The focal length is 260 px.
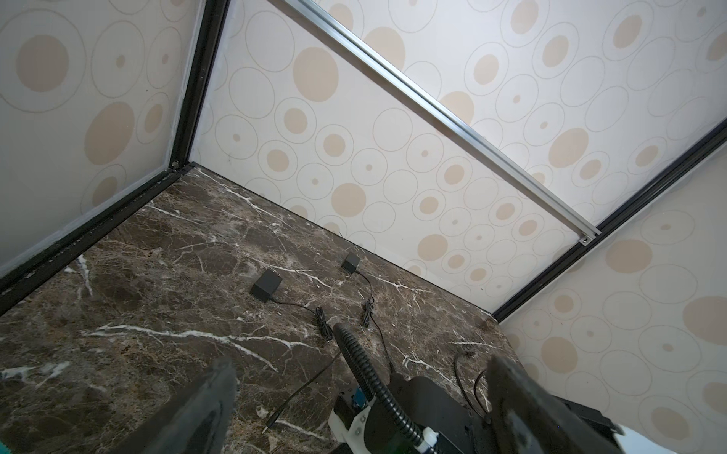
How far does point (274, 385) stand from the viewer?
0.374 meters

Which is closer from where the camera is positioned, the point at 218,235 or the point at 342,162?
the point at 218,235

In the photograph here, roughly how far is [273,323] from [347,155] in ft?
1.446

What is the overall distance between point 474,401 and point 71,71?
865 mm

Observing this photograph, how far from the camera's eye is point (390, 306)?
669 mm

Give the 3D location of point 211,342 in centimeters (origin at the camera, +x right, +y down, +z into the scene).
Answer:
(-21.9, 15.6, 36.6)

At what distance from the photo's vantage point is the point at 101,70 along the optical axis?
337 mm

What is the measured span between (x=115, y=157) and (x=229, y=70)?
0.950 ft

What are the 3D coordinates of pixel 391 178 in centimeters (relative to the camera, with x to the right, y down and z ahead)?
(8.0, -13.2, 74.4)

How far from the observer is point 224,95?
602 millimetres

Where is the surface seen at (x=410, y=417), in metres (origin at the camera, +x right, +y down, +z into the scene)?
(0.035, 0.133, 0.192)

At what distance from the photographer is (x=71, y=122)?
1.073ft

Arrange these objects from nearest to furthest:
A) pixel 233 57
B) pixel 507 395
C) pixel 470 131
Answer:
pixel 507 395 → pixel 233 57 → pixel 470 131

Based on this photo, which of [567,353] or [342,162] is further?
[567,353]

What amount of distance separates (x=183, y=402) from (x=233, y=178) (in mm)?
719

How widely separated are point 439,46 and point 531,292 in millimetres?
852

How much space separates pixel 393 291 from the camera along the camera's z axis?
0.729m

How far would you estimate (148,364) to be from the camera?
30.8 cm

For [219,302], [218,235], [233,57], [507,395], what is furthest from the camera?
[233,57]

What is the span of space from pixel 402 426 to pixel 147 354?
0.324m

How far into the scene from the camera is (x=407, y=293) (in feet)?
2.492

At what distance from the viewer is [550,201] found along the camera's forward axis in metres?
0.776

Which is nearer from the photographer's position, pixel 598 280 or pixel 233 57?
pixel 233 57
